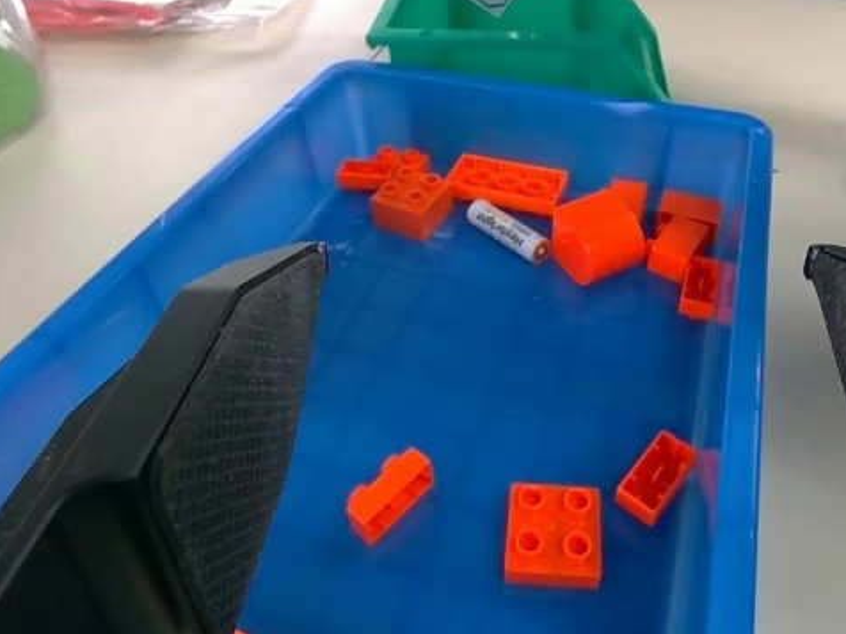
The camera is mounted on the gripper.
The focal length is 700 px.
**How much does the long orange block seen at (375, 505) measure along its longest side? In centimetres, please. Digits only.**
3.1

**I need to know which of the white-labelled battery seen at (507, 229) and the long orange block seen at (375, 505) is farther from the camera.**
white-labelled battery

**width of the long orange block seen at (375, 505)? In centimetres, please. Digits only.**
1.5

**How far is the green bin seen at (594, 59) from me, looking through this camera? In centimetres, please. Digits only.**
36.4

